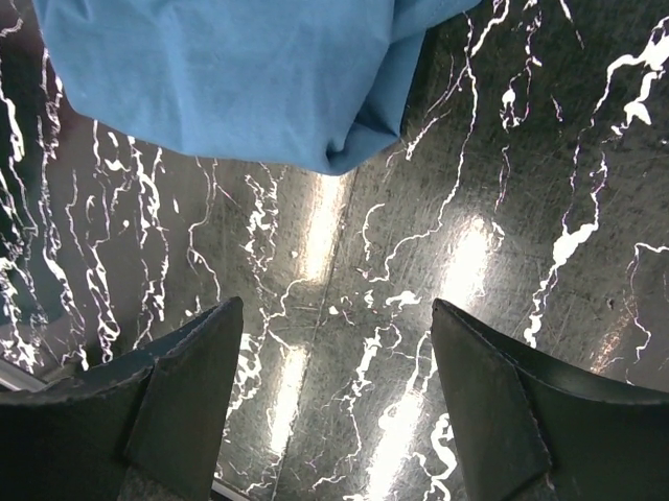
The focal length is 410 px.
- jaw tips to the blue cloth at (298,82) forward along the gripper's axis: 4.3 in
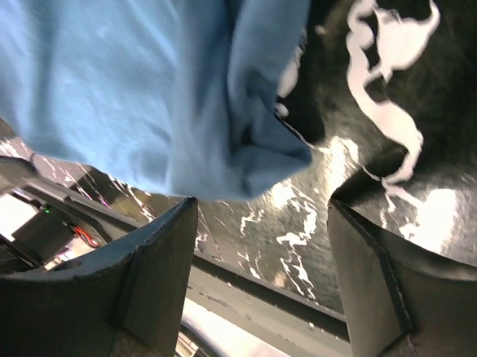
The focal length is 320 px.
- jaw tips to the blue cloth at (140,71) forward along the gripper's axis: 1.0 in
